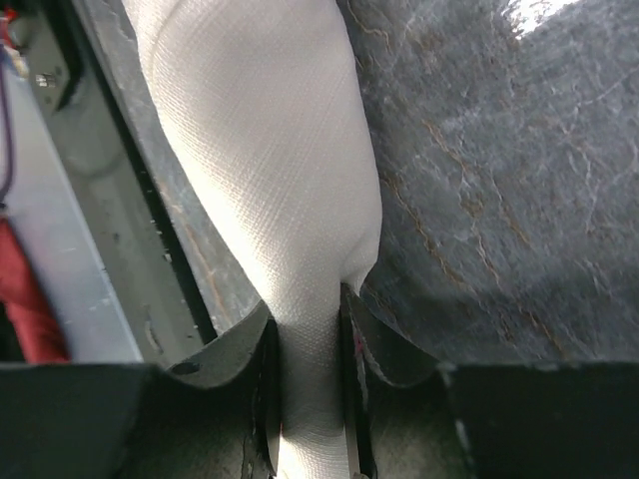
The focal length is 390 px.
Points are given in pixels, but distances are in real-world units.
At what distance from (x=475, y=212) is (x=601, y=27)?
0.05 meters

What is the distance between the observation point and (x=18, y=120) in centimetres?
37.1

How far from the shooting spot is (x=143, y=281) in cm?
28.2

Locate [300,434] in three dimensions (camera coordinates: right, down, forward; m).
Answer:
(-0.005, 0.056, 0.111)

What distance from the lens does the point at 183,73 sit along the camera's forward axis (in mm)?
96

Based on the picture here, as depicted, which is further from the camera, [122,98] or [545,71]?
[122,98]

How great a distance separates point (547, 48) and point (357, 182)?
55 millimetres

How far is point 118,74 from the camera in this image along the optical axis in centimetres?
22.4

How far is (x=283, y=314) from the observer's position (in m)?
0.11

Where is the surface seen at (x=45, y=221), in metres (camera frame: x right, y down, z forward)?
(-0.293, -0.021, 0.416)

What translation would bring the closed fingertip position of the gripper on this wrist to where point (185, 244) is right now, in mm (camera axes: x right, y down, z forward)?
(-76, -18, 81)

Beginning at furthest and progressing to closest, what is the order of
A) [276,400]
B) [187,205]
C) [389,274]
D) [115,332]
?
[115,332] > [187,205] > [389,274] > [276,400]

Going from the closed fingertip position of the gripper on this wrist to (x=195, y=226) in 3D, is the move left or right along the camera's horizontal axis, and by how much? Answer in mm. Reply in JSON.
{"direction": "left", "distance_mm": 66}

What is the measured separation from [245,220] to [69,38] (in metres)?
0.24

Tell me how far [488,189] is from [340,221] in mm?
41

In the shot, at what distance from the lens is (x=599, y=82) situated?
0.08 meters

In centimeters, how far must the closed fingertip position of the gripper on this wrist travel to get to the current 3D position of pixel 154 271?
16.2

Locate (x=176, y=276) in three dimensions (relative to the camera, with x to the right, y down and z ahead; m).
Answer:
(-0.091, 0.023, 0.251)

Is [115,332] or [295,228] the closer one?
[295,228]

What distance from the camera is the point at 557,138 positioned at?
0.302 ft

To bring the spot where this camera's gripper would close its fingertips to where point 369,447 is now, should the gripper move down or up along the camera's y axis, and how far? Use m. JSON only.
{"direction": "down", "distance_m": 0.021}

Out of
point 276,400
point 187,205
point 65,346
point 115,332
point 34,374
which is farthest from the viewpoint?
point 65,346

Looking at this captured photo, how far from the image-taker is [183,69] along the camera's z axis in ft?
0.32

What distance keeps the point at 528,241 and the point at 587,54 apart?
45 millimetres

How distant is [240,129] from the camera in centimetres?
9.9

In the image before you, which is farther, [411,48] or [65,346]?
[65,346]

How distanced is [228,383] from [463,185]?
0.275 ft
